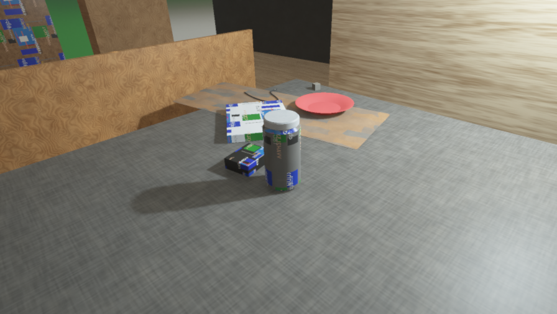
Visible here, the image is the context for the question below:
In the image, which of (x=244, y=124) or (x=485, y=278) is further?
(x=244, y=124)

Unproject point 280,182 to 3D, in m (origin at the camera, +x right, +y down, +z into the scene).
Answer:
(0.003, 0.048, 0.600)

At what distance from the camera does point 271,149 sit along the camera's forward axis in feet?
1.87

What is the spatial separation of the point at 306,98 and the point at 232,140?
1.103 feet

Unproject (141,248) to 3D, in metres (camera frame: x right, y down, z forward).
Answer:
(-0.215, 0.143, 0.499)

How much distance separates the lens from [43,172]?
704 millimetres

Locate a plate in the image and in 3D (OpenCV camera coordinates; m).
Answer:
(324, 103), at (0.147, -0.169, 1.009)

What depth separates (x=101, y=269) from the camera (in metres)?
0.47

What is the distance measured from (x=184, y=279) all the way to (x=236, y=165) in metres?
0.28

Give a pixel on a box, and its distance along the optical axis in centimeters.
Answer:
(248, 119), 86.9 centimeters

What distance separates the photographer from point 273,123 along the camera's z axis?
54.6cm

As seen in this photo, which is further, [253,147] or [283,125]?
[253,147]

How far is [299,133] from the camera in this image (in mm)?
575

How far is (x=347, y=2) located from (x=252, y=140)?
78.3 cm

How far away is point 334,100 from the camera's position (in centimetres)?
101.8

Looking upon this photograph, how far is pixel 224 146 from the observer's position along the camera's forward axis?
30.96 inches

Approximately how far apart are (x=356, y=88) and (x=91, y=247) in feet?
3.75

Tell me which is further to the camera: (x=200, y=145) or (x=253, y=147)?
(x=200, y=145)

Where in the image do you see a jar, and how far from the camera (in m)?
(281, 149), 0.565 m

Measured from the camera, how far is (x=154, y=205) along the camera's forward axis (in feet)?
1.94
